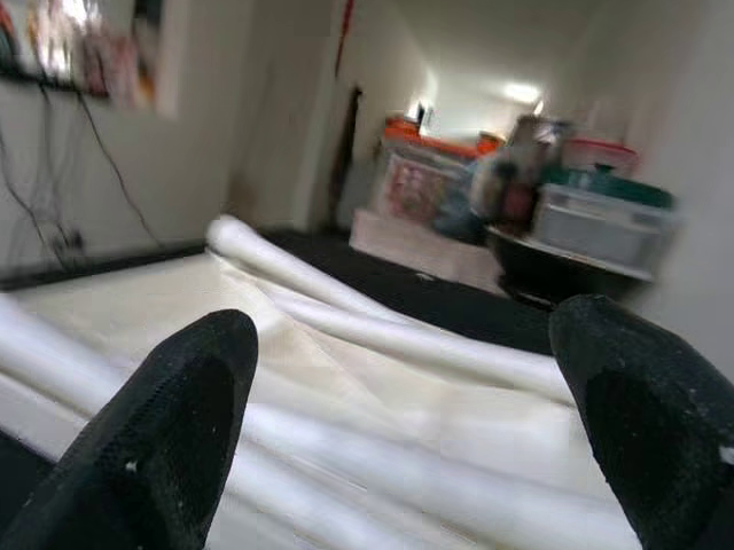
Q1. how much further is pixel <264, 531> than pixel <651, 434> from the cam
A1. 14.6 cm farther.

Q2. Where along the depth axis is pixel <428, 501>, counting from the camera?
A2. 24.3 cm, roughly.

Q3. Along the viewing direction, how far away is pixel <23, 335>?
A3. 26.0 cm from the camera.

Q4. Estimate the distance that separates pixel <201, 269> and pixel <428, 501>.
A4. Estimated: 36.8 cm.

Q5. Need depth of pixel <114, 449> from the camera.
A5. Depth: 5.9 cm.

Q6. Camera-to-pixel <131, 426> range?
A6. 6.1 cm or so.

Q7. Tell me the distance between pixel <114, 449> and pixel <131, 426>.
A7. Just about 0.3 cm.

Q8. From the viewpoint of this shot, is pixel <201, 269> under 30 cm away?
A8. Nope.

